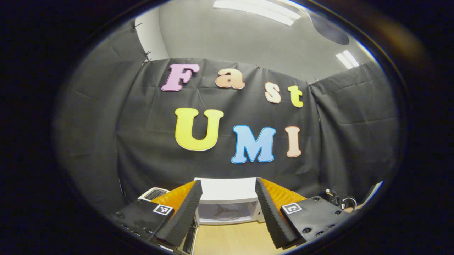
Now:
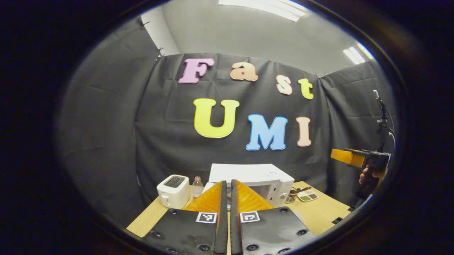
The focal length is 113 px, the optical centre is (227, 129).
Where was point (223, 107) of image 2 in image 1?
[206, 117]
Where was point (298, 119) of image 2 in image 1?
[287, 129]
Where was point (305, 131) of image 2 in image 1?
[295, 141]
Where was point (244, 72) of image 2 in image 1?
[230, 79]
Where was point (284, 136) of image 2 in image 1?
[273, 147]
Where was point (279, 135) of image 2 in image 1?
[267, 146]
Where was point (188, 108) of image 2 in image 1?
[170, 118]
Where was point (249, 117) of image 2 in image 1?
[235, 128]
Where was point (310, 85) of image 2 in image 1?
[300, 93]
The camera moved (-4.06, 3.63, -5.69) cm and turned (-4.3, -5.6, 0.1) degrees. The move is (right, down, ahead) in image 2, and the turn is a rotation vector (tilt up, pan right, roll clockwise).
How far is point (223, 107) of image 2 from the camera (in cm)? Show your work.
Same point in image 1: (206, 117)
Lens distortion: small
Corrected for the turn = (206, 117) rotated by (4.3, 5.6, -0.1) degrees = (217, 109)
Parallax in x = 217 - 223 = -6 px, too small to triangulate
Depth by eye ~ 88.0 cm
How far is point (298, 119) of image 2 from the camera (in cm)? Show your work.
Same point in image 1: (287, 129)
Lens distortion: too large to triangulate
Depth by eye ~ 91.0 cm
